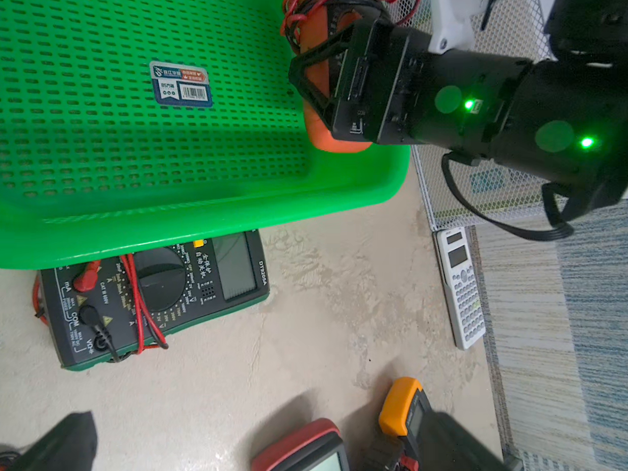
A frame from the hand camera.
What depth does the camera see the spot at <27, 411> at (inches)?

Around 7.4 in

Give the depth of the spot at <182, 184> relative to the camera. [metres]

Around 0.267 m

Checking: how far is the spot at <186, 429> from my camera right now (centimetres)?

Around 25.7 cm

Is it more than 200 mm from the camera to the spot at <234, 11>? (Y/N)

Y

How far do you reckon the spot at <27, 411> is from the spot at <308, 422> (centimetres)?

Around 24.1 cm

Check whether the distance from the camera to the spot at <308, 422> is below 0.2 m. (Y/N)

N

